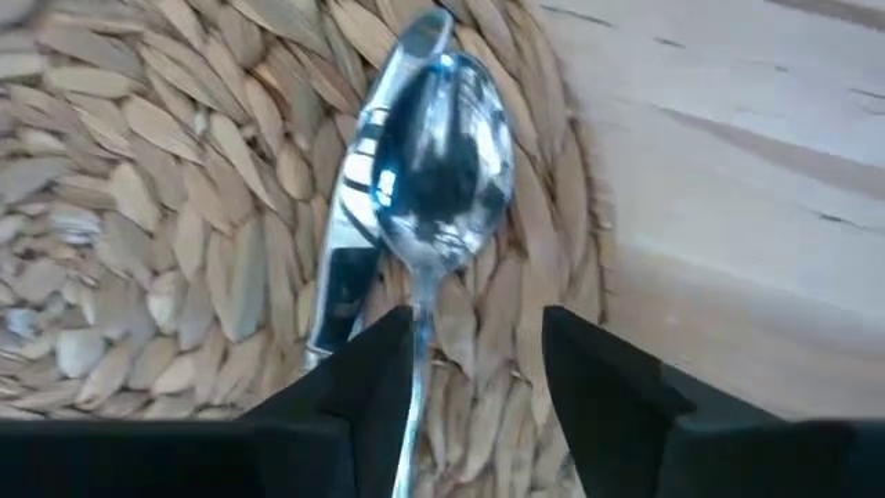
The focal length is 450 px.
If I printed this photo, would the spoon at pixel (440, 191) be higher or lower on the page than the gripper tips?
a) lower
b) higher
b)
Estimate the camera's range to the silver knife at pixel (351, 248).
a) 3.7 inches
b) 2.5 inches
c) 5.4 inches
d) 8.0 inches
c)
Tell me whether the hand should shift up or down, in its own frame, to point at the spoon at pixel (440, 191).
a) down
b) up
b)
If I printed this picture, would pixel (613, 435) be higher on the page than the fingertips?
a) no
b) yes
a)
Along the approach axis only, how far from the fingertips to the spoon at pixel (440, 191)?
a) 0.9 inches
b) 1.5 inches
a)
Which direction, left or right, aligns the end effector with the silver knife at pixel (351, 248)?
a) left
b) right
a)
